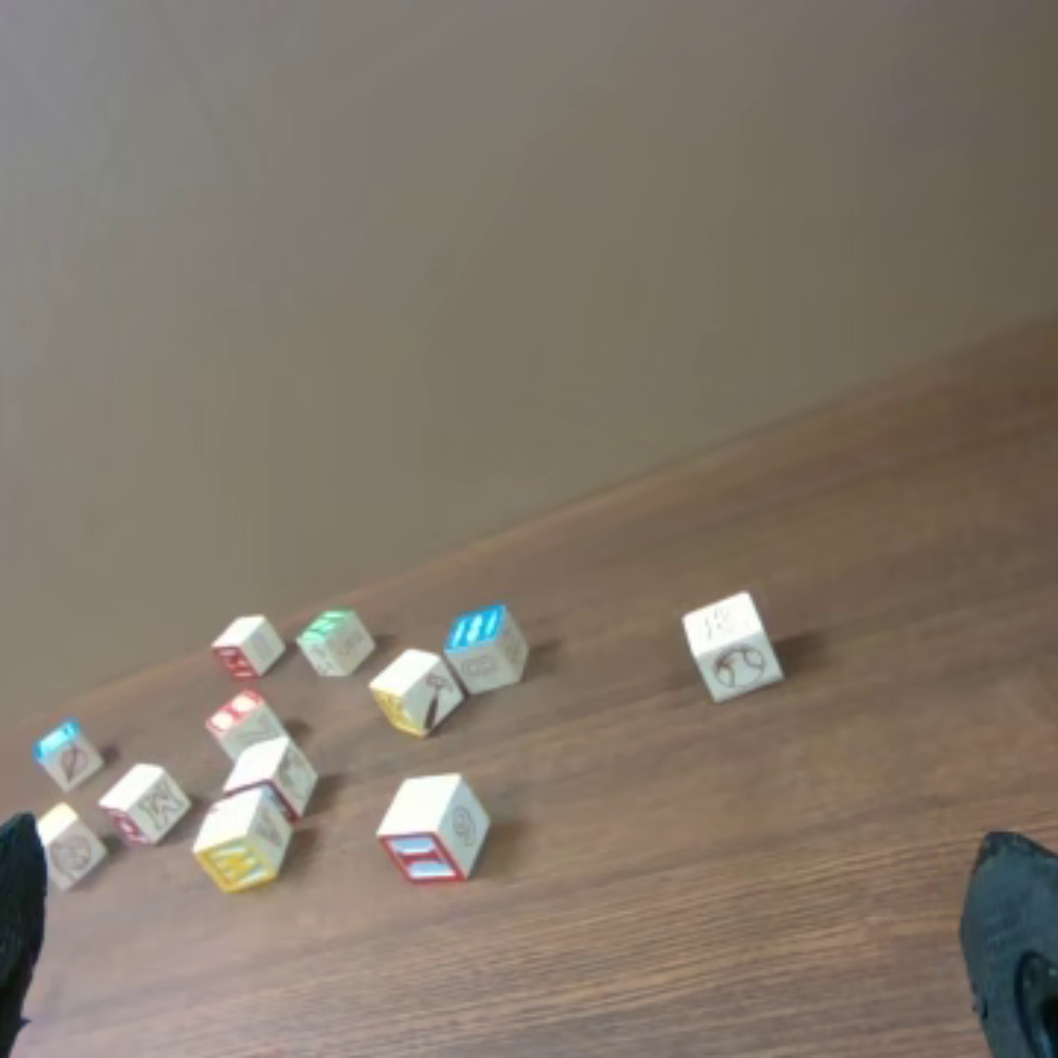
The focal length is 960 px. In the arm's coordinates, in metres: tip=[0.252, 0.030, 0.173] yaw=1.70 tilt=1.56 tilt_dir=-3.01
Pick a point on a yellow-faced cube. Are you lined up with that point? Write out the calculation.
Yellow-faced cube: at (242, 839)
Going straight down, the gripper lands: below the image
Offset right in the image ≈ -0.208 m
Offset up in the image ≈ 0.251 m
Image right, in the arm's axes = (cos(yaw), sin(yaw)) = (cos(1.70), sin(1.70)) = (-0.129, 0.992)
Image up, in the arm's axes = (-sin(yaw), cos(yaw)) = (-0.992, -0.129)
Move = offset right × image right + offset up × image up = -0.208 × (-0.129, 0.992) + 0.251 × (-0.992, -0.129) = (-0.222, -0.239) m
Goal = tip + move = (0.252, 0.030) + (-0.222, -0.239) = (0.030, -0.209) m
Length of the move = √((-0.222)² + (-0.239)²) = 0.326 m
Lined up (within 0.02 m)? 0.326 ≥ 0.02, so no
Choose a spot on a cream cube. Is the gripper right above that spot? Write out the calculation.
Cream cube: at (433, 833)
Going straight down, the gripper lands: below the image
Offset right in the image ≈ -0.108 m
Offset up in the image ≈ 0.209 m
Image right, in the arm's axes = (cos(yaw), sin(yaw)) = (cos(1.70), sin(1.70)) = (-0.129, 0.992)
Image up, in the arm's axes = (-sin(yaw), cos(yaw)) = (-0.992, -0.129)
Move = offset right × image right + offset up × image up = -0.108 × (-0.129, 0.992) + 0.209 × (-0.992, -0.129) = (-0.193, -0.134) m
Goal = tip + move = (0.252, 0.030) + (-0.193, -0.134) = (0.059, -0.104) m
Length of the move = √((-0.193)² + (-0.134)²) = 0.235 m
Lined up (within 0.02 m)? 0.235 ≥ 0.02, so no
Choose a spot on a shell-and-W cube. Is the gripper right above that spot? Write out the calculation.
Shell-and-W cube: at (418, 695)
Going straight down, the gripper lands: below the image
Offset right in the image ≈ -0.130 m
Offset up in the image ≈ 0.321 m
Image right, in the arm's axes = (cos(yaw), sin(yaw)) = (cos(1.70), sin(1.70)) = (-0.129, 0.992)
Image up, in the arm's axes = (-sin(yaw), cos(yaw)) = (-0.992, -0.129)
Move = offset right × image right + offset up × image up = -0.130 × (-0.129, 0.992) + 0.321 × (-0.992, -0.129) = (-0.302, -0.170) m
Goal = tip + move = (0.252, 0.030) + (-0.302, -0.170) = (-0.050, -0.140) m
Length of the move = √((-0.302)² + (-0.170)²) = 0.347 m
Lined up (within 0.02 m)? 0.347 ≥ 0.02, so no
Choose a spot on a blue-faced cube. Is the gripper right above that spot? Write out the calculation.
Blue-faced cube: at (486, 648)
Going straight down, the gripper lands: below the image
Offset right in the image ≈ -0.090 m
Offset up in the image ≈ 0.331 m
Image right, in the arm's axes = (cos(yaw), sin(yaw)) = (cos(1.70), sin(1.70)) = (-0.129, 0.992)
Image up, in the arm's axes = (-sin(yaw), cos(yaw)) = (-0.992, -0.129)
Move = offset right × image right + offset up × image up = -0.090 × (-0.129, 0.992) + 0.331 × (-0.992, -0.129) = (-0.317, -0.132) m
Goal = tip + move = (0.252, 0.030) + (-0.317, -0.132) = (-0.065, -0.102) m
Length of the move = √((-0.317)² + (-0.132)²) = 0.343 m
Lined up (within 0.02 m)? 0.343 ≥ 0.02, so no
